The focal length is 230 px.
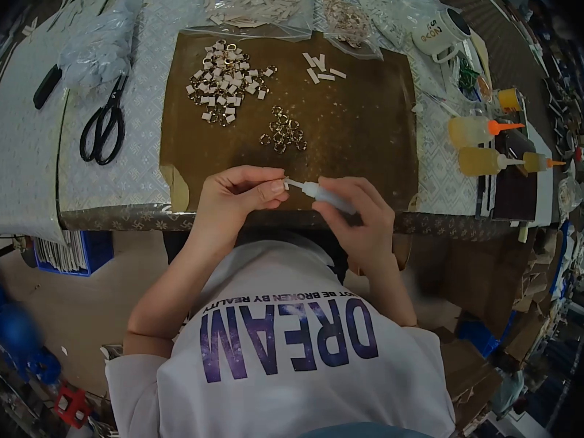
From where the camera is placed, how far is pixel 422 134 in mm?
379

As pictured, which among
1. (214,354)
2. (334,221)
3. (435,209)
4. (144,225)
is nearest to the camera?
(214,354)

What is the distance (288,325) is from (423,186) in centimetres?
36.1

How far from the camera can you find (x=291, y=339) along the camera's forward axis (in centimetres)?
18.5

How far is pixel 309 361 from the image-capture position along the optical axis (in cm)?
17.5

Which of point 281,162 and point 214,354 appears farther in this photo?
point 281,162

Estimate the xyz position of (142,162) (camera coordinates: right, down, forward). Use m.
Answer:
(-0.239, -0.094, 0.296)

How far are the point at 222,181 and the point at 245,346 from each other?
173 mm

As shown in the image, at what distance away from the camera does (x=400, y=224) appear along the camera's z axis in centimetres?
39.8

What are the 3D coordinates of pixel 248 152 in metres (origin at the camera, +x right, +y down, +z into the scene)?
(-0.064, -0.099, 0.320)

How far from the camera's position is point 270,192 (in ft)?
0.805

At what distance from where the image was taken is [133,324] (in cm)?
24.2

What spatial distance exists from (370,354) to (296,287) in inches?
4.28

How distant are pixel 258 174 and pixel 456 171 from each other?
459 millimetres

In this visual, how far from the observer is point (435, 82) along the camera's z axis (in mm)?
375

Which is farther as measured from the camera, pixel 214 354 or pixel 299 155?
pixel 299 155

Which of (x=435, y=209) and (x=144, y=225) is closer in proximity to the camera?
(x=144, y=225)

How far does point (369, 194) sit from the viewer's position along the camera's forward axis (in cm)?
23.4

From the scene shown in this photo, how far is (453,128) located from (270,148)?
43.2 centimetres

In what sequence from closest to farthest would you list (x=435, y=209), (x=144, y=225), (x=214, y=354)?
(x=214, y=354) < (x=144, y=225) < (x=435, y=209)

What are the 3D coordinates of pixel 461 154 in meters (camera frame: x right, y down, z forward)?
(0.403, -0.157, 0.405)

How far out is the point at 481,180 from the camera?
43.3 centimetres

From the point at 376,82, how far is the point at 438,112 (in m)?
0.180
